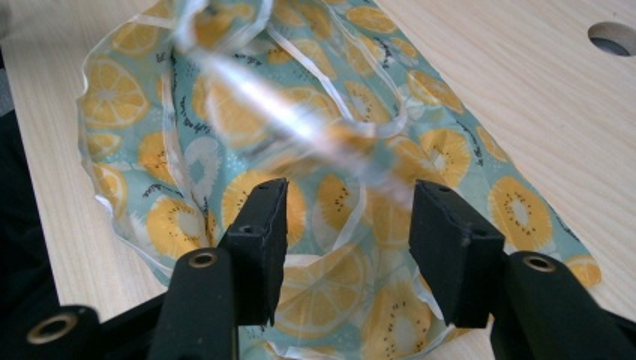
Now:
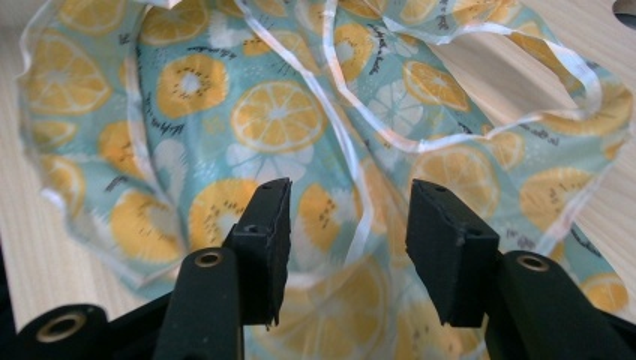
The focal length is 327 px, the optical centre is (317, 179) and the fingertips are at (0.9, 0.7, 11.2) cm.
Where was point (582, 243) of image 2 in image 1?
[565, 230]
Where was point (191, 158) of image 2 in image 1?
[221, 153]
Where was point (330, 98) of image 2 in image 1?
[345, 99]
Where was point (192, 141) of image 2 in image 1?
[223, 139]
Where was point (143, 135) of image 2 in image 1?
[175, 143]
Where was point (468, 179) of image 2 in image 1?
[459, 172]
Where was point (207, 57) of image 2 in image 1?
[235, 63]
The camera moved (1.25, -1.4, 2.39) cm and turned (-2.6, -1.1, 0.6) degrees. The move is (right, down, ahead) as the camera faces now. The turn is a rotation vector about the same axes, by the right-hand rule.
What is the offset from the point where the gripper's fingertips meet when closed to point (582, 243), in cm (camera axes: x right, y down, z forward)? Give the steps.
Match in image 1: (565, 230)
Lens distortion: small
Without the rotation = (565, 230) rotated by (2.6, 1.1, -0.6) degrees = (574, 213)
Parallax in y = 213 - 243 = -30 px
Pixels from centre = 213 - 179 = 34 px
Depth = (focal length × move down - pixels from centre × move ahead) / parallax = (327 × (-1.4) - 34 × 2.39) / (-30) = (-457.8 - 81.26) / (-30) = -539.06 / (-30) = 18.0 cm
Right of the camera = (x - centre x) × depth / focal length = (582 - 317) × 18.0 / 327 = 14.6 cm
Down from the camera = (y - centre y) × depth / focal length = (243 - 179) × 18.0 / 327 = 3.5 cm
Offset = (right, down, depth) - fingertips = (14.6, 3.5, 18.0) - (0.9, 0.7, 11.2) = (13.7, 2.8, 6.8) cm
Is that point where the fingertips would close? no
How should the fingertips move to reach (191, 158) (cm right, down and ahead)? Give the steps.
Match in image 1: (221, 153)
Lens distortion: small
Without the rotation = (221, 153) rotated by (2.6, 1.1, -0.6) degrees = (227, 139)
Parallax in x = 227 - 191 = 36 px
Pixels from centre = 227 - 317 = -90 px
Depth = (focal length × move right - pixels from centre × move ahead) / parallax = (327 × 1.25 - (-90) × 2.39) / 36 = (408.75 - (-215.1)) / 36 = 623.85 / 36 = 17.3 cm
Right of the camera = (x - centre x) × depth / focal length = (191 - 317) × 17.3 / 327 = -6.7 cm
Down from the camera = (y - centre y) × depth / focal length = (158 - 179) × 17.3 / 327 = -1.1 cm
Offset = (right, down, depth) - fingertips = (-6.7, -1.1, 17.3) - (0.9, 0.7, 11.2) = (-7.6, -1.8, 6.1) cm
Is that point where the fingertips would close? no
